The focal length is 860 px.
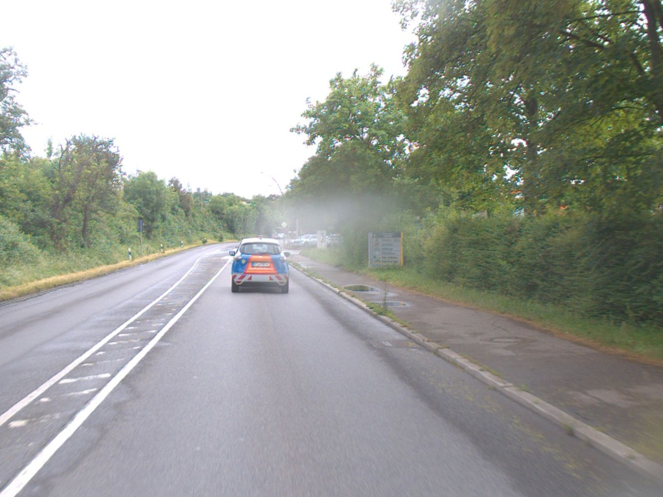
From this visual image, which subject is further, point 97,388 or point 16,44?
point 16,44

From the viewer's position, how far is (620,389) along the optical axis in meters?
8.68

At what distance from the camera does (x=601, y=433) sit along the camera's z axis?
22.5 ft

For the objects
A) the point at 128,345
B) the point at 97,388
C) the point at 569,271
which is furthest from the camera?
the point at 569,271

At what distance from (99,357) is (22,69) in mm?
16658

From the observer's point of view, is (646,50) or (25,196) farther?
(25,196)

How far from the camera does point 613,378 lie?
925cm

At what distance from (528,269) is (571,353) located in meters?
9.05

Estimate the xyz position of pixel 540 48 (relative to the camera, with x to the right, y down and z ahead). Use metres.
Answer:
(3.68, -3.37, 15.48)

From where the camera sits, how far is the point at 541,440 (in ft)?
22.5

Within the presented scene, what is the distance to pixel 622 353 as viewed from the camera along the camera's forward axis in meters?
11.1

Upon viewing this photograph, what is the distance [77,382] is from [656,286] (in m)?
9.28

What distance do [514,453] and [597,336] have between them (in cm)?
678

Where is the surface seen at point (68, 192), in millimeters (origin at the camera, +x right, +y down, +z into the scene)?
(-14451, -2941, 46472)

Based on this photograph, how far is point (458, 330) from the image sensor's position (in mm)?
14072

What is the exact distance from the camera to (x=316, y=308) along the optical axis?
19239 mm

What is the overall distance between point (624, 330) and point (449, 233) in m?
14.7

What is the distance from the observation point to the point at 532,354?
1117 centimetres

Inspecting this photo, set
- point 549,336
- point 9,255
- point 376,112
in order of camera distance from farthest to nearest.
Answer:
point 376,112, point 9,255, point 549,336

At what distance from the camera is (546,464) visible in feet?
20.1

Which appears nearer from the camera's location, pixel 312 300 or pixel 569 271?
pixel 569 271

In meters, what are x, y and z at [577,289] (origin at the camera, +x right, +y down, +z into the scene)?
(4.76, 0.76, 17.04)

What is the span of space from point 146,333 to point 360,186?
27.7 metres
